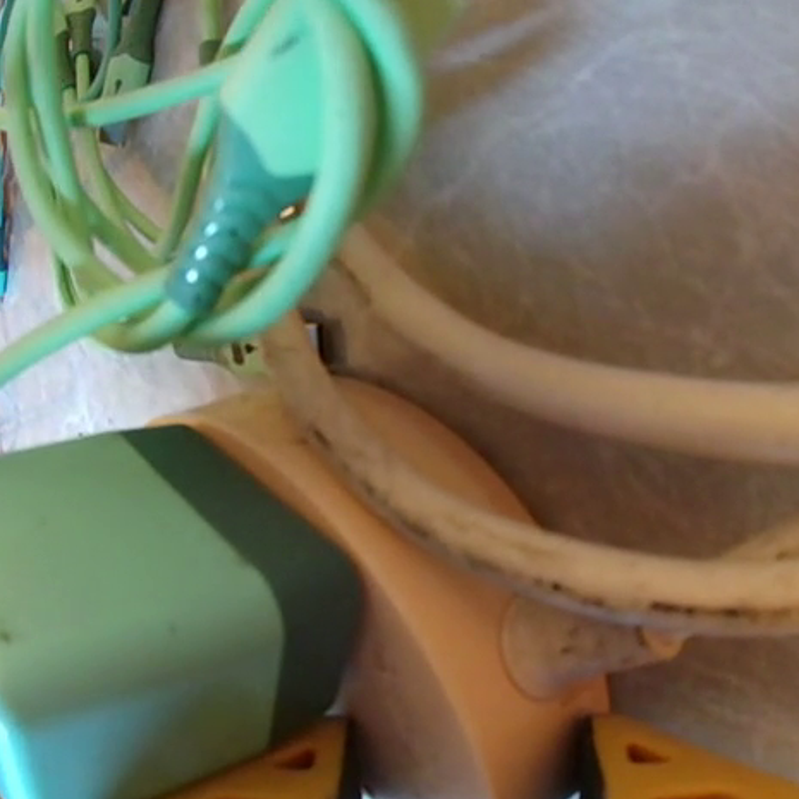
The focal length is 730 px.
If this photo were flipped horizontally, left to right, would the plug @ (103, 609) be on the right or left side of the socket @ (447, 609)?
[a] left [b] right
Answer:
b
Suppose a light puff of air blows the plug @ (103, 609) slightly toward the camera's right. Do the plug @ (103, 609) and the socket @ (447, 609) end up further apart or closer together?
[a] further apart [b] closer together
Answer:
b
